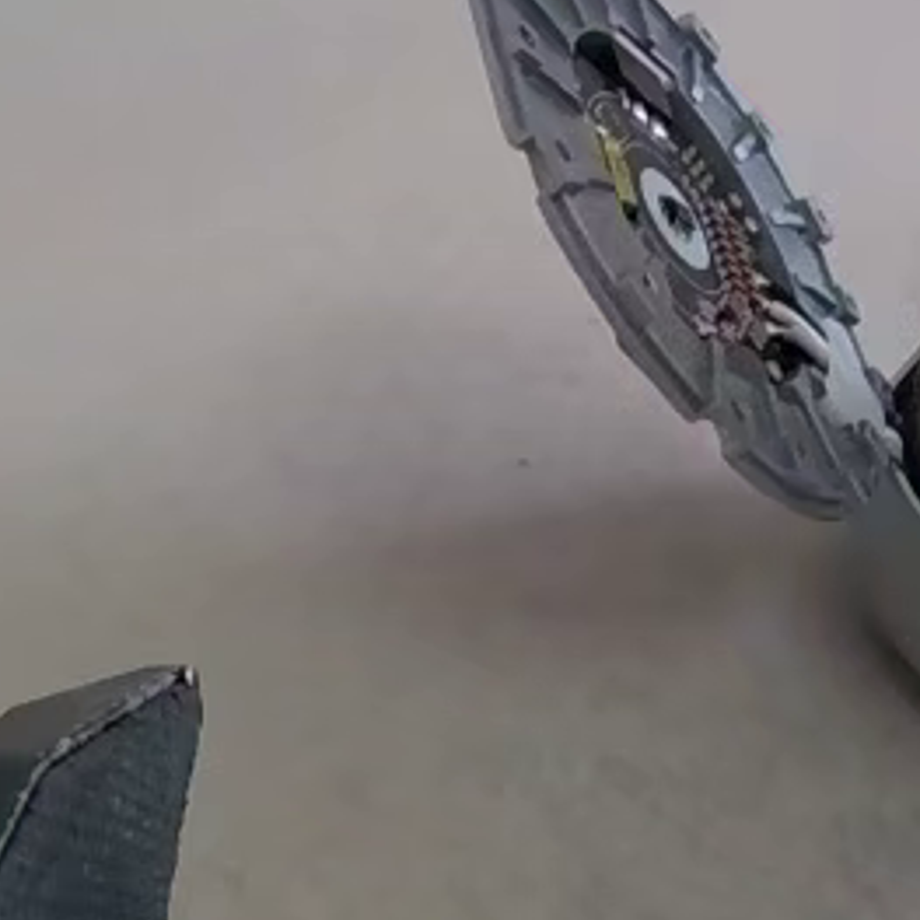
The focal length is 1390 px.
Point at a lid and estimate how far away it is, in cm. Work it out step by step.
Position in the image: (662, 194)
Endpoints: (575, 265), (767, 144)
Size in pixels = sqrt((767 - 575)**2 + (265 - 144)**2) = 227 px
Real size ~ 3.0 cm
Depth = focal length * real size / size in pixels = 1390 * 3.0 / 227 = 18.4 cm
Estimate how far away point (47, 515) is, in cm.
22.7
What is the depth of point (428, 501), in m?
0.235
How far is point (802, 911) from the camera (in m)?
0.180
